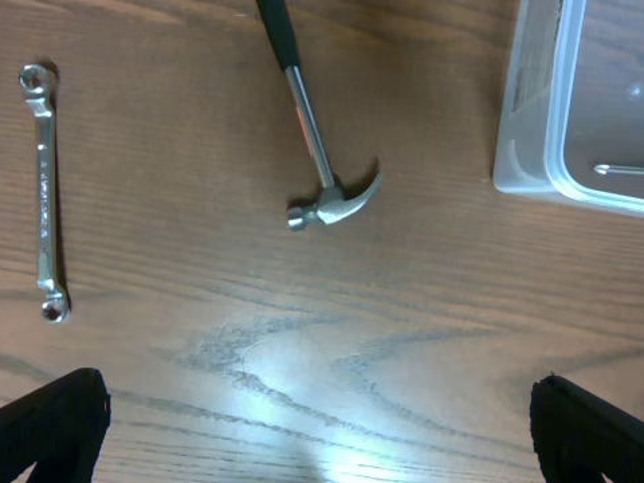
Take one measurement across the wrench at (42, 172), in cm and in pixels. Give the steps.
Physical size ≈ 16.9 cm
Endpoints: (37, 64), (51, 323)
Apparent size = √((51 − 37)² + (323 − 64)²) = 259 px
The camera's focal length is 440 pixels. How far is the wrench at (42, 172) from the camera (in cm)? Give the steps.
Depth = focal length × physical size / apparent size = 440 × 16.9 / 259 = 28.7 cm
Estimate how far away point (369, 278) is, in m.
0.289
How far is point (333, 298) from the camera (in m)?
0.289
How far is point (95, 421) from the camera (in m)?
0.093
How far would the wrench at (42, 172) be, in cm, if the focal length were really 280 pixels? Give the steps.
Depth = focal length × physical size / apparent size = 280 × 16.9 / 259 = 18.3 cm
